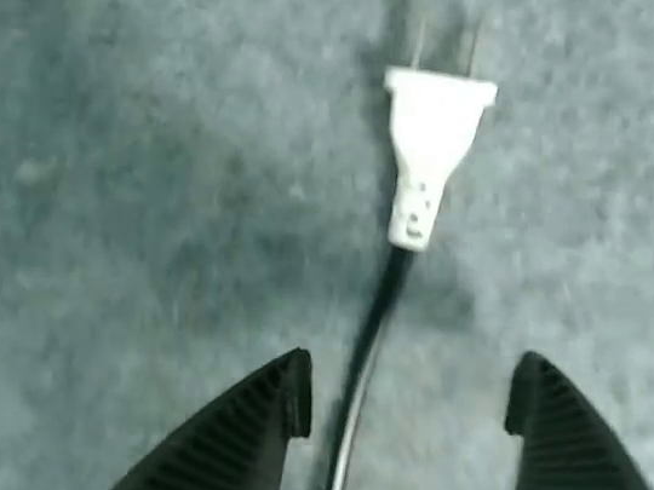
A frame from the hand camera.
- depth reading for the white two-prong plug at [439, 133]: 130 millimetres
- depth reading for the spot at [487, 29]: 125 millimetres
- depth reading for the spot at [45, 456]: 159 millimetres
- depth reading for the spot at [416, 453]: 141 millimetres
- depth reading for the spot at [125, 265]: 146 millimetres
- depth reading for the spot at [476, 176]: 131 millimetres
